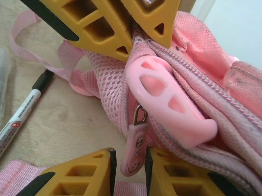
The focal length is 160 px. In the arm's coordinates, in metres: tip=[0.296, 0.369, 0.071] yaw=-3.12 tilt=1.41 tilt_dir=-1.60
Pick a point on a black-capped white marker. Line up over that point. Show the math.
Black-capped white marker: at (23, 111)
Going straight down, the gripper lands at: (131, 154)
Gap right in the picture ≈ -0.094 m
Gap up in the picture ≈ 0.059 m
Picture right, in the arm's axes = (cos(yaw), sin(yaw)) = (cos(-3.12), sin(-3.12)) = (-1.000, -0.022)
Picture up, in the arm's axes = (-sin(yaw), cos(yaw)) = (0.022, -1.000)
Move = gap right × picture right + gap up × picture up = -0.094 × (-1.000, -0.022) + 0.059 × (0.022, -1.000) = (0.095, -0.057) m
Target = tip + move = (0.296, 0.369) + (0.095, -0.057) = (0.391, 0.312) m
Length of the move = √(0.095² + (-0.057)²) = 0.111 m
Lined up before the move (within 0.02 m)? 0.111 ≥ 0.02, so no
